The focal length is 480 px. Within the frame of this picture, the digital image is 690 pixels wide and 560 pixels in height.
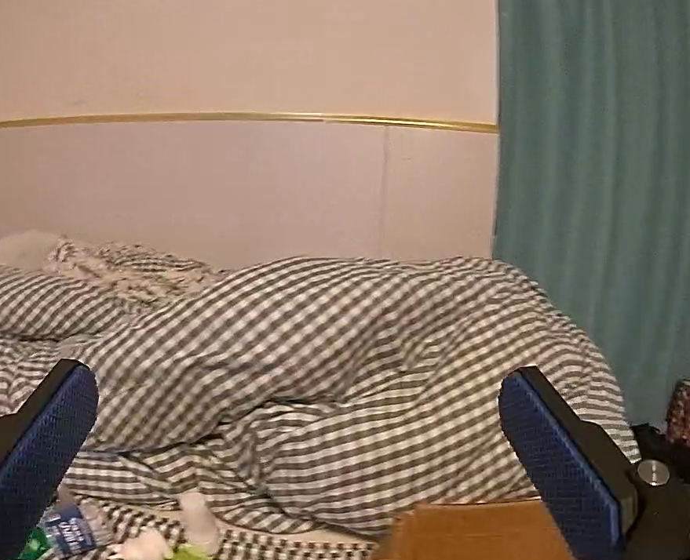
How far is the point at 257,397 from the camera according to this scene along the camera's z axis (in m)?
0.571

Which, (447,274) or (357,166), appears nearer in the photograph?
(447,274)

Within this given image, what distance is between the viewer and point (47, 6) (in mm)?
1261

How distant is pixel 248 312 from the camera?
22.84 inches

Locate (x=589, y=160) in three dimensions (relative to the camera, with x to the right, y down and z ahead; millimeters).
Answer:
(790, -357, 1375)

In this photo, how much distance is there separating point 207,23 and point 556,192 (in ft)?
3.939

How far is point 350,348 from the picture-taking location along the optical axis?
0.600m

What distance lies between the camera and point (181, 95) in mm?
1333

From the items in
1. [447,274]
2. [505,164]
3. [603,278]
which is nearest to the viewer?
[447,274]

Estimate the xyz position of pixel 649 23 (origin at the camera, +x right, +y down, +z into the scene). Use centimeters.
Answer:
(106.9, -82.3, 123.9)

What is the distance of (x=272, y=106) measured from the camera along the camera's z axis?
4.365ft

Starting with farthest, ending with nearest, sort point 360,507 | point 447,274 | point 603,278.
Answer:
point 603,278
point 447,274
point 360,507

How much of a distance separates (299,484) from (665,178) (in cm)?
154.2

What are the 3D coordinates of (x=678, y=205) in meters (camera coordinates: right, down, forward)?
(1.194, -0.224, 1.413)

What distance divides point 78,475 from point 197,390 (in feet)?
0.842

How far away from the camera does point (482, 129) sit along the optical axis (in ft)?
4.329

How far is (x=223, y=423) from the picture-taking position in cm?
60.0

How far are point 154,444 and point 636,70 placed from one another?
1.673 metres

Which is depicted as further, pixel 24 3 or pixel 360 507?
pixel 24 3

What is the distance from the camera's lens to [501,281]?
723 mm

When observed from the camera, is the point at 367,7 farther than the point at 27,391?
Yes

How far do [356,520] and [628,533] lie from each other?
54.7cm

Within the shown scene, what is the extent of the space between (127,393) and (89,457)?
0.163 metres
